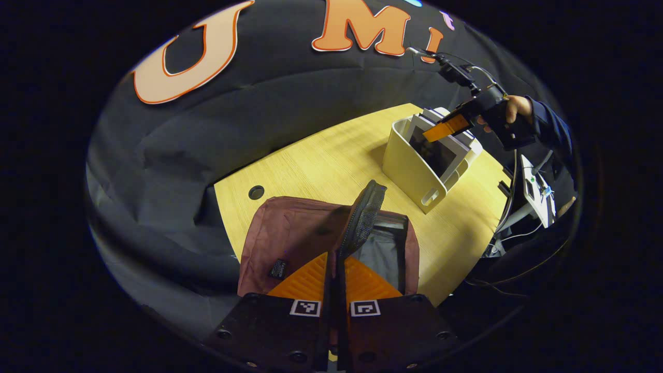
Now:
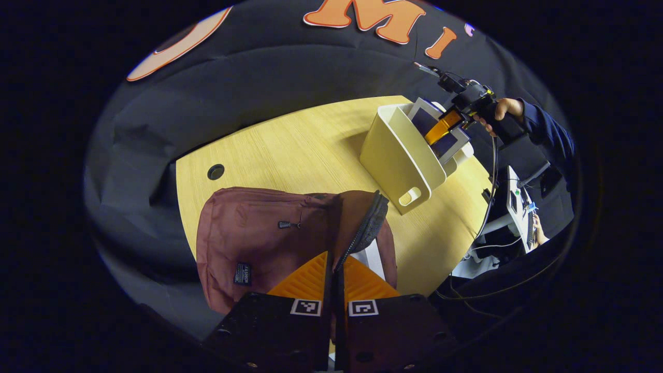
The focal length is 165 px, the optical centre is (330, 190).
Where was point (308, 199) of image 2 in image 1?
[342, 207]
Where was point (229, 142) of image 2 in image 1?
[263, 164]
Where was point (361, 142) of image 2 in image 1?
[381, 154]
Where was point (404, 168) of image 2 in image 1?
[421, 172]
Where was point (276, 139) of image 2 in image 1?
[306, 159]
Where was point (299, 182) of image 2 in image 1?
[334, 196]
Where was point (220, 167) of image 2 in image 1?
[260, 187]
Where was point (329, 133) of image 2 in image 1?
[352, 149]
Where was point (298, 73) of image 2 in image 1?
[316, 99]
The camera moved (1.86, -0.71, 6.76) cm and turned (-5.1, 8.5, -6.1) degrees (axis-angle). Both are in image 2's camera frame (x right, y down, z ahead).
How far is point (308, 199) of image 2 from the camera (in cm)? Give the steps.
Same point in image 1: (342, 207)
Lens distortion: small
Corrected for the turn = (342, 207) rotated by (5.1, -8.5, 6.1) degrees = (316, 192)
Shift in x = 316 − 308 = 8 px, too small to triangulate
Estimated depth ≈ 34.0 cm
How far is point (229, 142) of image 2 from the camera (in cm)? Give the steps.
Same point in image 1: (263, 164)
Lens distortion: too large to triangulate
Estimated depth ≈ 46.5 cm
